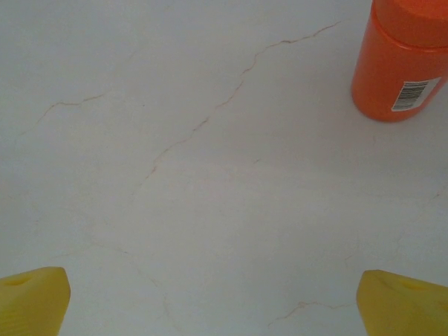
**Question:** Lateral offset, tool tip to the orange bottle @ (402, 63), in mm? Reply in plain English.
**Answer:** Compared with the fingertips, the orange bottle @ (402, 63) sits off to the side by 94 mm right.

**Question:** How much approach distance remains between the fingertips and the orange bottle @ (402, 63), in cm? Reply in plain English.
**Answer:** The approach depth from the fingertips to the orange bottle @ (402, 63) is about 8.7 cm.

